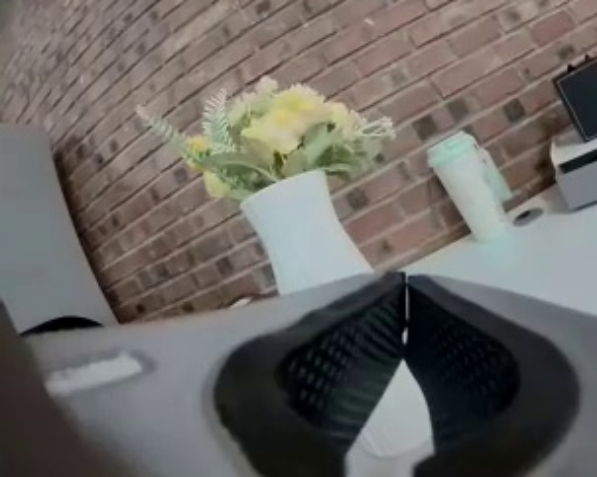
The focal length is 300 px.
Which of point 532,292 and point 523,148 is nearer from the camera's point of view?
point 532,292

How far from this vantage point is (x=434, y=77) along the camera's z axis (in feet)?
1.607

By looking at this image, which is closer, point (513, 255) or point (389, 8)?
point (513, 255)

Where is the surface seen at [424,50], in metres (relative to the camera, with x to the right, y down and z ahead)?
(0.241, -0.372, 0.477)

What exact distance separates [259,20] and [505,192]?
2.147 ft

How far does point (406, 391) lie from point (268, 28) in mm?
709

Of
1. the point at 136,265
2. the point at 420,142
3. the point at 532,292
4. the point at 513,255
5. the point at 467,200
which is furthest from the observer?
the point at 136,265

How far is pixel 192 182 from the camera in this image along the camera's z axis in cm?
75.9

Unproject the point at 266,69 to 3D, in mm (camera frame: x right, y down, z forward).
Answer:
(-89, -361, 606)

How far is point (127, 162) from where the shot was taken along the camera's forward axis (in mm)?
823

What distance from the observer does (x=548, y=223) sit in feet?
1.241

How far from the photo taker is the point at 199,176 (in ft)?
2.445

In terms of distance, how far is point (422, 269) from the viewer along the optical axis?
57.0 cm

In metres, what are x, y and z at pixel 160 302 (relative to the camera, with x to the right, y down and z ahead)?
(-0.397, 0.196, 0.922)

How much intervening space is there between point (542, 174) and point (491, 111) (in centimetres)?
18.1

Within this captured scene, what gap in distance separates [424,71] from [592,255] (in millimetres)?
455

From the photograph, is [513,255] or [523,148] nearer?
[513,255]

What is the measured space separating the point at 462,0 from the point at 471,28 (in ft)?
0.224

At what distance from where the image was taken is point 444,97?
1.630ft

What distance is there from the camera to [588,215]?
1.019ft

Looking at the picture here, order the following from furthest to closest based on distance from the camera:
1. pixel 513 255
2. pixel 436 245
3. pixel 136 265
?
pixel 136 265 > pixel 436 245 > pixel 513 255

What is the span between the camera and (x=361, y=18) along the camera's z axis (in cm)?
49.9

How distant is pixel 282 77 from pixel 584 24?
27.99 inches
